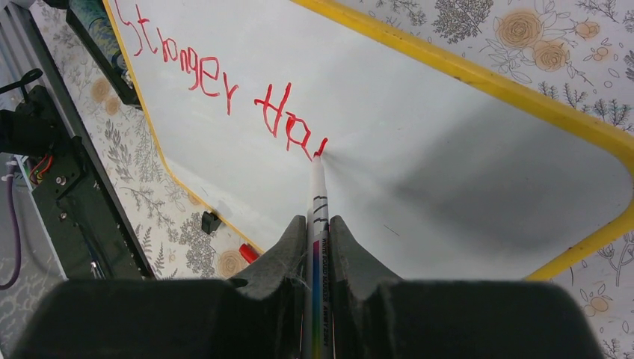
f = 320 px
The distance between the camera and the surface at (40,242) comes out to 20 inches.
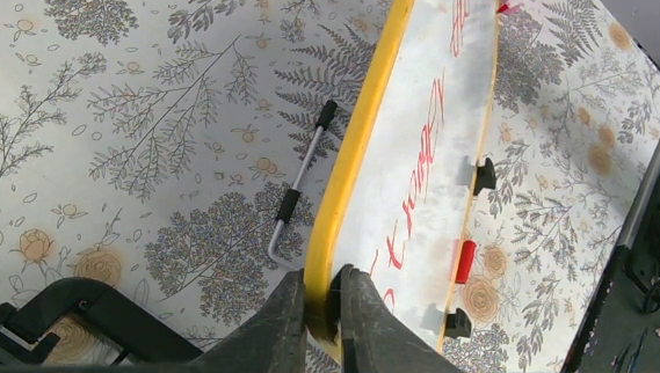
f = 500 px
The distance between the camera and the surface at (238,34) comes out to 17 inches.
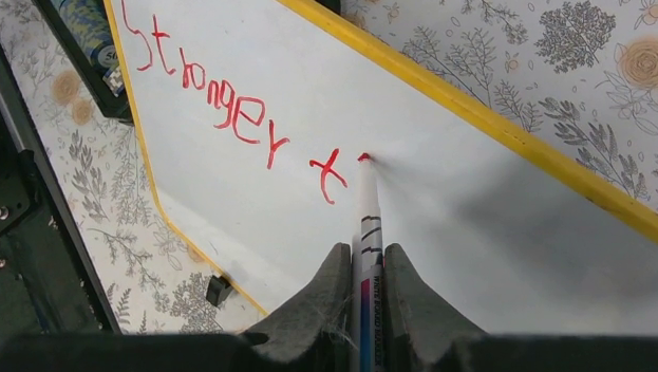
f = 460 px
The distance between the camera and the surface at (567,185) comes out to 5 inches.
